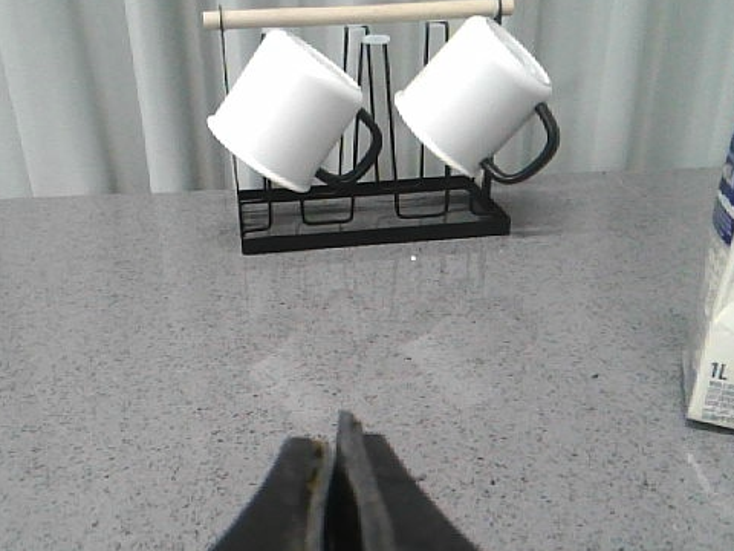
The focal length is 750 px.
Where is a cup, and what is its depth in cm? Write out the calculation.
Location: (483, 84)
Endpoints: (434, 57), (544, 166)
Size in the image = √((544 − 434)² + (166 − 57)²) = 155 px
True size ≈ 11.6 cm
Depth = focal length × true size / size in the image = 750 × 11.6 / 155 = 56.1 cm
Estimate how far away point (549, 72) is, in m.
0.754
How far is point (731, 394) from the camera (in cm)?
36.6
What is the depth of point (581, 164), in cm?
79.5
